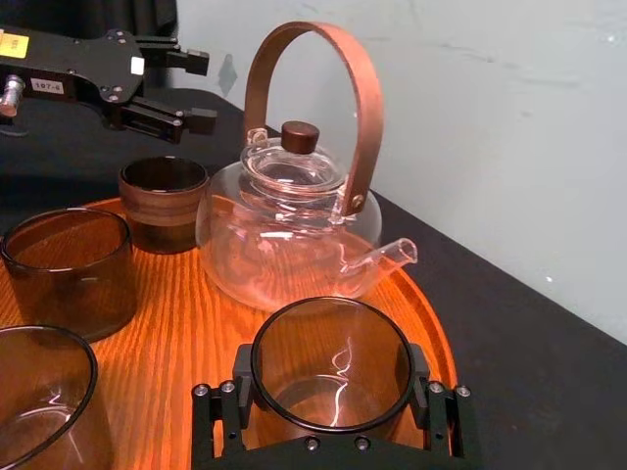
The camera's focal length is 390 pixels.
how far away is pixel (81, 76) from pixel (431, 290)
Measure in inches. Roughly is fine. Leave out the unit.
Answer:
13
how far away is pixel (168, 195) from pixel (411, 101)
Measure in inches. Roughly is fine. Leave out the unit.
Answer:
12
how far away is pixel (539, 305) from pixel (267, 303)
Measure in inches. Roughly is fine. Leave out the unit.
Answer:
10
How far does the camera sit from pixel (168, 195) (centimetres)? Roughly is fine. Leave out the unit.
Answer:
29
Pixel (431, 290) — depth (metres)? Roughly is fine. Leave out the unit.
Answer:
0.34
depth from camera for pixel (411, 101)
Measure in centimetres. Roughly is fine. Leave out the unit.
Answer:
44
